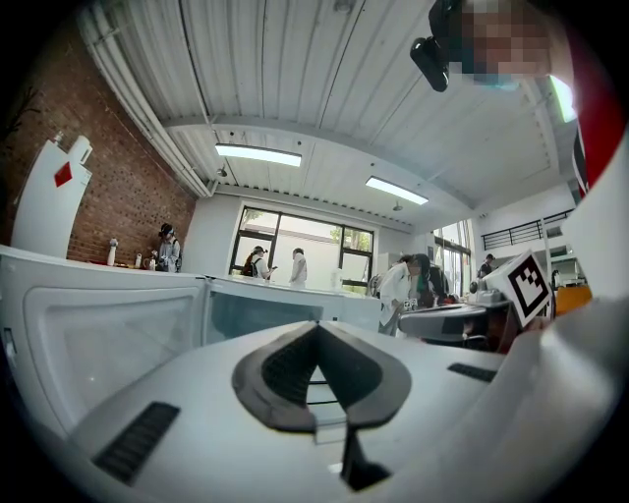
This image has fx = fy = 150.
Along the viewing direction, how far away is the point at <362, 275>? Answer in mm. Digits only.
3494

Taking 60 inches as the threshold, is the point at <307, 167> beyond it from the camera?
Yes.

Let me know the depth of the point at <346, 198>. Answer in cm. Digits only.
305.5

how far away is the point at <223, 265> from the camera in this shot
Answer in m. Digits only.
2.626

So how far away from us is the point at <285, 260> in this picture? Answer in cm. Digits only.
315.3

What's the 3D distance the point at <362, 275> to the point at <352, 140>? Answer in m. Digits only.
2.857

